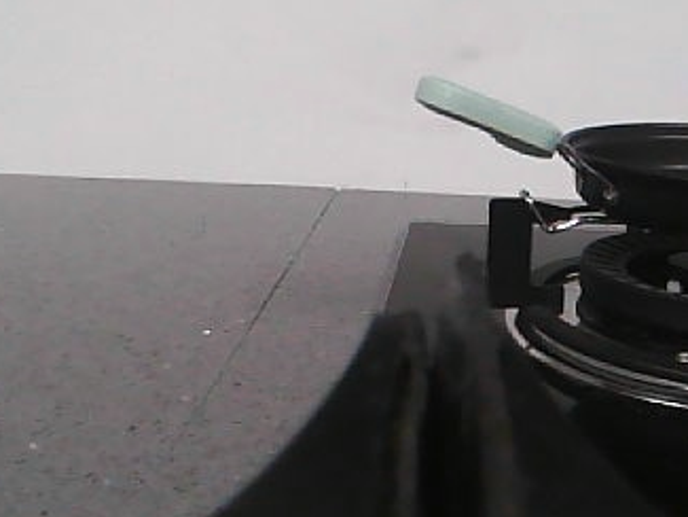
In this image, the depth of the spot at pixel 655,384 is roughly 16.0in.
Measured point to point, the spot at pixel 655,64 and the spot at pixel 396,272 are 10.6in apart.
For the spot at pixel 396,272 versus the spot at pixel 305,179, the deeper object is the spot at pixel 305,179.
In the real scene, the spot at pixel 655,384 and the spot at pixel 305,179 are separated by 16.0in, point to point.
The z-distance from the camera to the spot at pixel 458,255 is 24.0in.
